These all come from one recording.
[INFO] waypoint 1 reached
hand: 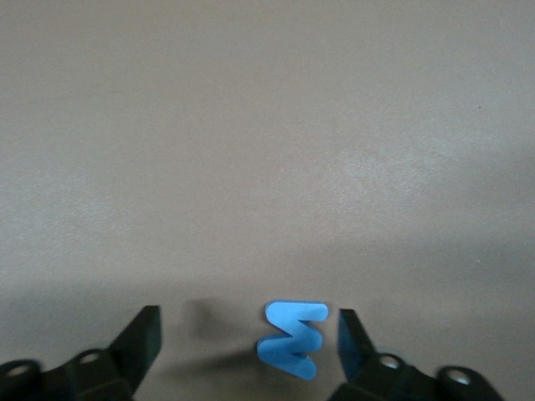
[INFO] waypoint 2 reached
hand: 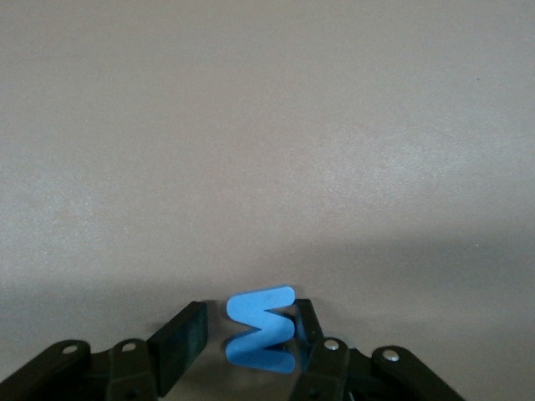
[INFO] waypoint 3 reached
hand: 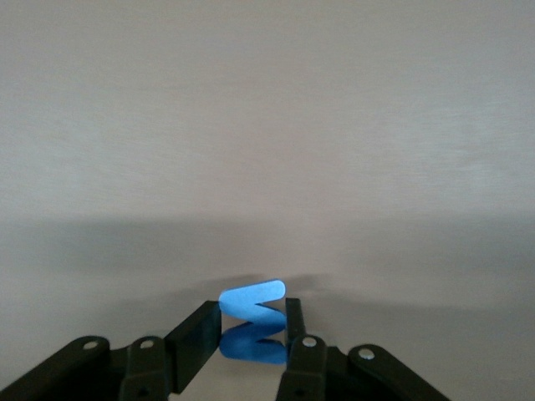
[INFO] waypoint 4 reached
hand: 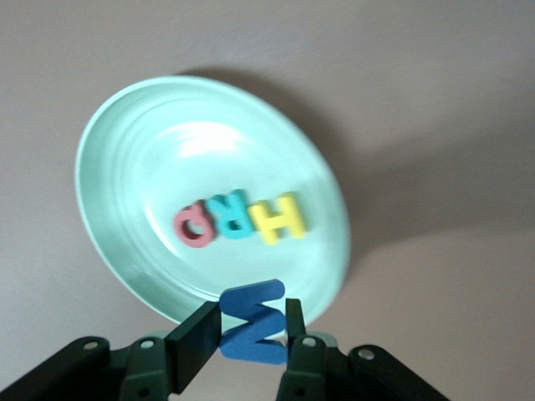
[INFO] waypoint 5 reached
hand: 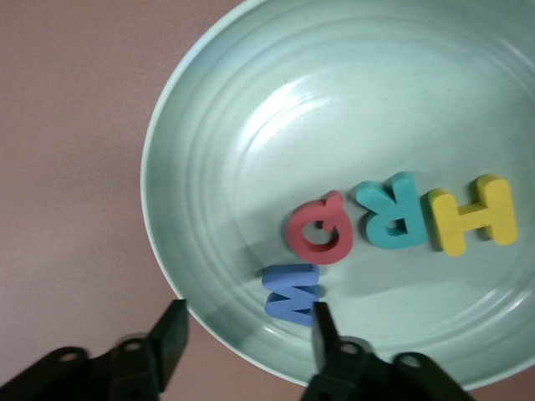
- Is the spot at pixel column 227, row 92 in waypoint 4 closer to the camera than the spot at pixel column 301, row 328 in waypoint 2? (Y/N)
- N
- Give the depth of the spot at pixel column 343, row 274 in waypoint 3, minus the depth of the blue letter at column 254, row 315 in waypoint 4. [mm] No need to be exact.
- 39 millimetres
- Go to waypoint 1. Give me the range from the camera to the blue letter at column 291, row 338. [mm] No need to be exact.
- 162 millimetres
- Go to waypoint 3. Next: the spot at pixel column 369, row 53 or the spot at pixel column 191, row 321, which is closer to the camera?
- the spot at pixel column 191, row 321
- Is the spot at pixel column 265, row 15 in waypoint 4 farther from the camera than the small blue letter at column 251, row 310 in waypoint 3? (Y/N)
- Y
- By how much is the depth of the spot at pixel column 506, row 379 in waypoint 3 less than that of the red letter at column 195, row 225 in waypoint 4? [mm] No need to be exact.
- 67 millimetres
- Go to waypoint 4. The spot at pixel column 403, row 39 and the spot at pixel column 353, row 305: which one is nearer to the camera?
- the spot at pixel column 403, row 39
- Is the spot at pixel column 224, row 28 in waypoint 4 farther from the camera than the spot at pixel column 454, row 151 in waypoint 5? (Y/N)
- Y
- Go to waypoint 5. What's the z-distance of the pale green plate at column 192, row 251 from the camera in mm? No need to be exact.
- 181 millimetres
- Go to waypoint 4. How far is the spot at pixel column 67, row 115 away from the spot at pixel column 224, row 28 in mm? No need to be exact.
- 145 millimetres
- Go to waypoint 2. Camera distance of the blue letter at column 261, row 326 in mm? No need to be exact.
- 142 millimetres
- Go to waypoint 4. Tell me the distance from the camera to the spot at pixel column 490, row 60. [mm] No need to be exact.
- 157 millimetres
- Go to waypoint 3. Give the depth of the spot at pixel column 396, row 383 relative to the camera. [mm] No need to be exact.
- 95 millimetres
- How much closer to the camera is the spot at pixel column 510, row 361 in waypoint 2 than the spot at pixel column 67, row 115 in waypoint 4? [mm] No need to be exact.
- 85 millimetres
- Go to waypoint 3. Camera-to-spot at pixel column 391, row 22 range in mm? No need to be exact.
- 179 millimetres
